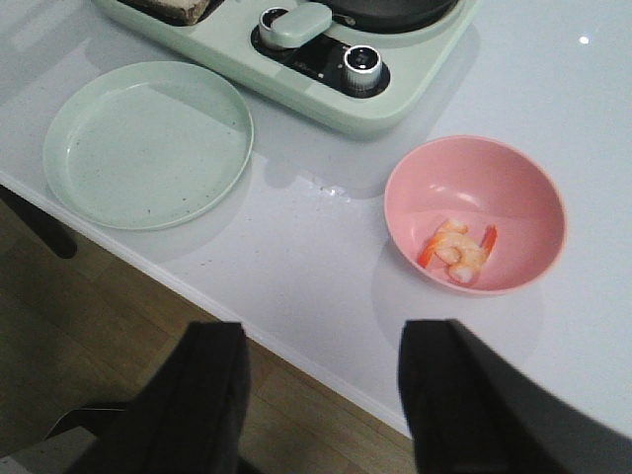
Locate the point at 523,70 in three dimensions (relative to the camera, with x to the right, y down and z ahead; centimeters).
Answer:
(21.8, -16.1, 50.8)

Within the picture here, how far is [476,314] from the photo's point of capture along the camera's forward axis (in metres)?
0.389

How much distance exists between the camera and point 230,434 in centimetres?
8.8

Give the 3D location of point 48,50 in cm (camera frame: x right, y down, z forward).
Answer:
(-27.9, -18.4, 51.7)

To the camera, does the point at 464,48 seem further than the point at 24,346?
No

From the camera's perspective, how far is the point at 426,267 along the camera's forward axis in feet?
1.276

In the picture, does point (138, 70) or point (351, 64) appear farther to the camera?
point (138, 70)

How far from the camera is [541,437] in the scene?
0.069 meters

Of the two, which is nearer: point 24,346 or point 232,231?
point 232,231

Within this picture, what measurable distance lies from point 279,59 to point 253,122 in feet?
0.195

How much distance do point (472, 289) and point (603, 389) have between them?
11.7 centimetres

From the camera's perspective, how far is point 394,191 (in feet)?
1.254

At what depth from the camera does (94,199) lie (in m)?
0.426

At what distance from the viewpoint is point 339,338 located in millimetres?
379

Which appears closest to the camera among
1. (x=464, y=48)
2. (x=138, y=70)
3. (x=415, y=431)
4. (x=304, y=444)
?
(x=415, y=431)

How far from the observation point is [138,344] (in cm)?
113.7

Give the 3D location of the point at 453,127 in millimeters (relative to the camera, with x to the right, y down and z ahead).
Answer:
(136, -95, 473)

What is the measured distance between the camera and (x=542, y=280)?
40.2 cm

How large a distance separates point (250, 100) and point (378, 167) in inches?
5.70

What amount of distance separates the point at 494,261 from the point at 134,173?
1.047 feet

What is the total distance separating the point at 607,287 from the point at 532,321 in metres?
0.072

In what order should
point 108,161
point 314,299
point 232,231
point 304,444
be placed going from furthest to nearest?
point 304,444, point 108,161, point 232,231, point 314,299

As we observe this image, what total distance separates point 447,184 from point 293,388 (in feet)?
2.632
